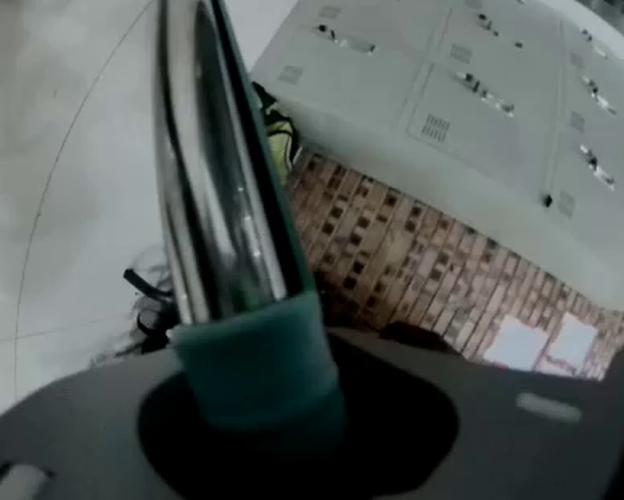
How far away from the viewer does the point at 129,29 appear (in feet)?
0.83

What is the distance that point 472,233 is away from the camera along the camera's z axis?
0.92 metres

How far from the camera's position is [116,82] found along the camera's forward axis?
298 millimetres

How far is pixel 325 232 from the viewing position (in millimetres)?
997

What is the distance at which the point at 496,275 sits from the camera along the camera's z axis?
907 millimetres

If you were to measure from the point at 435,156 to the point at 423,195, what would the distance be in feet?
1.09

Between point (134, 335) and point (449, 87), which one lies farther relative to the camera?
point (134, 335)

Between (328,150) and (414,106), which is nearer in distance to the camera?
(414,106)

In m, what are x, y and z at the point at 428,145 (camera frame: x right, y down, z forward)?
(0.295, -0.251, 0.545)

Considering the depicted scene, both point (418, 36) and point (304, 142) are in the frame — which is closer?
point (418, 36)

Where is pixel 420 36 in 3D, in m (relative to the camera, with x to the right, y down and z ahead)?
(0.341, -0.612, 0.528)

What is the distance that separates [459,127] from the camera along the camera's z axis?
0.53 m

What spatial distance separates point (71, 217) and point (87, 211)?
0.04 m

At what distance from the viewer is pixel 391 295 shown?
0.97 meters

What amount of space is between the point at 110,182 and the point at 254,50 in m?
0.56

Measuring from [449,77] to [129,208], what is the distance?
90.9cm

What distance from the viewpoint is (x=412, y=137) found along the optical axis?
0.55 meters

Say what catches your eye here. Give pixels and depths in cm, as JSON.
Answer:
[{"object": "teal collar", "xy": [248, 354], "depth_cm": 5.6}]
